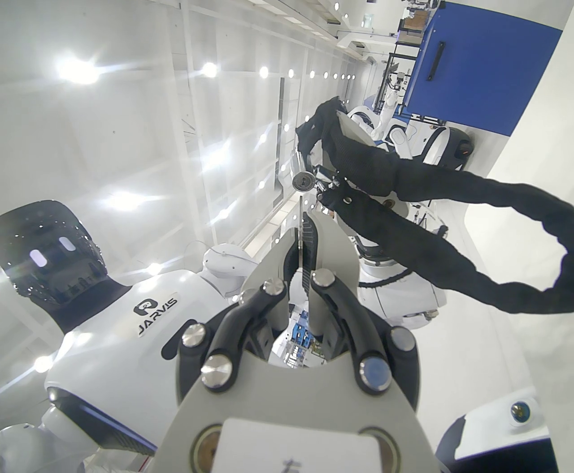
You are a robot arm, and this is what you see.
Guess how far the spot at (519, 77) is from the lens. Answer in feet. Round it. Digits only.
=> 2
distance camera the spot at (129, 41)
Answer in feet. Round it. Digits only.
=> 8
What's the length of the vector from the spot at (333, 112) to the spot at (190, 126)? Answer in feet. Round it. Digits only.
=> 13
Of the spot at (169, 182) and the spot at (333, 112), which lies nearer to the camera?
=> spot at (333, 112)
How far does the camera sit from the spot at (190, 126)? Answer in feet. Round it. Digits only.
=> 11
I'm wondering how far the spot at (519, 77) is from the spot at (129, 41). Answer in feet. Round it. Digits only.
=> 12
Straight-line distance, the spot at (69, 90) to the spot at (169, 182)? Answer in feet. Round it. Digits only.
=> 5
